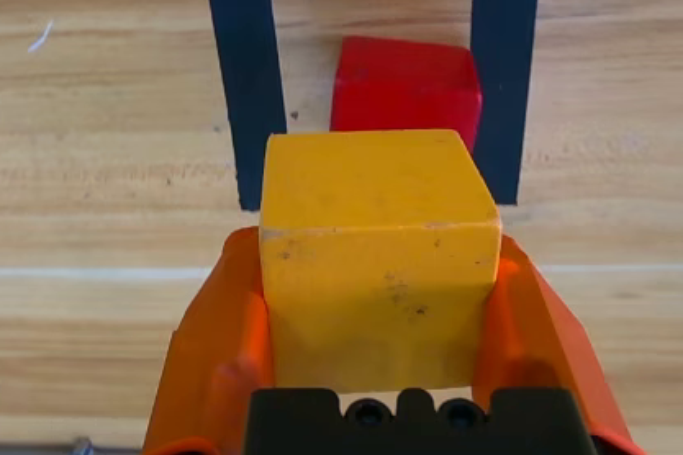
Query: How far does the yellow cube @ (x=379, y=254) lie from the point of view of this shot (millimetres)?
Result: 119 mm
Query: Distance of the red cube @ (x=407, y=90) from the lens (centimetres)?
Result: 17.1 cm
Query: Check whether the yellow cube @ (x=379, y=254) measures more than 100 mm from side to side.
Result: no
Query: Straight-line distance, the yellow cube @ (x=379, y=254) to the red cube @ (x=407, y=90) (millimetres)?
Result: 67 mm
